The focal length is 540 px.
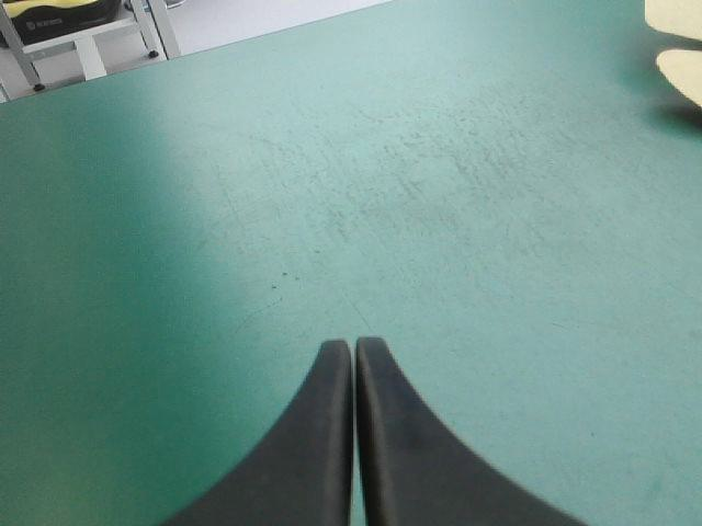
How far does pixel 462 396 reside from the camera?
0.29 m

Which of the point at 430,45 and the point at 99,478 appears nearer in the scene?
the point at 99,478

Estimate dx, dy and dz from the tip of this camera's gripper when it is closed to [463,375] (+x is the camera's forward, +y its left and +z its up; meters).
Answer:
(0.184, -0.064, -0.047)

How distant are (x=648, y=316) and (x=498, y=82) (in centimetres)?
29.3

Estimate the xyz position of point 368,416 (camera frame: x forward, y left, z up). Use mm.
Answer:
(87, -3, -29)

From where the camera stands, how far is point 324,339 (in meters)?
0.33

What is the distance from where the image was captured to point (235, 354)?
1.087 feet

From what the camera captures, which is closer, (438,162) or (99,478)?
(99,478)

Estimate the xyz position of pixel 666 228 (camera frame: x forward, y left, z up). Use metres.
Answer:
(0.368, -0.215, 0.005)

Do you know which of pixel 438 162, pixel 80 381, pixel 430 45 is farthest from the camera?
pixel 430 45

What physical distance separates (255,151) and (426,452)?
442 millimetres

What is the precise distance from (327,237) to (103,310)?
161 mm

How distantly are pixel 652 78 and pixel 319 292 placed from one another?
1.258 ft

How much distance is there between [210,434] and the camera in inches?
11.61

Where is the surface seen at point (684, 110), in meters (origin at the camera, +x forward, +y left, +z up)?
(0.466, -0.288, 0.107)

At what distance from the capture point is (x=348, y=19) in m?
0.69

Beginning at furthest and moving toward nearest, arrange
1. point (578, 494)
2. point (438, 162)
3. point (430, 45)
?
point (430, 45) > point (438, 162) > point (578, 494)

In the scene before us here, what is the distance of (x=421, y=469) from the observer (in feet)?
0.23

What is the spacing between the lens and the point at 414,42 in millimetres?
622

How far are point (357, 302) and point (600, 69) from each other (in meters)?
0.36

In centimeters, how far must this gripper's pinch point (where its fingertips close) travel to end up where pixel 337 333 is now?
21.6

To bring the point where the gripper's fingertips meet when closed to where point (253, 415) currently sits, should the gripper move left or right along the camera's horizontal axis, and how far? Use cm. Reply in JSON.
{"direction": "left", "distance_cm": 5.2}

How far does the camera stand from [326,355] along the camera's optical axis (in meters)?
0.11

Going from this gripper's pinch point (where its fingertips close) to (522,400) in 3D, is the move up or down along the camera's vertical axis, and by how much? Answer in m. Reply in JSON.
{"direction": "down", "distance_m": 0.056}

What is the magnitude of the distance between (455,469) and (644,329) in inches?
11.47

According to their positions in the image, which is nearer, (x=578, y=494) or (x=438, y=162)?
(x=578, y=494)

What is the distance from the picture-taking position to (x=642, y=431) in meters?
0.27
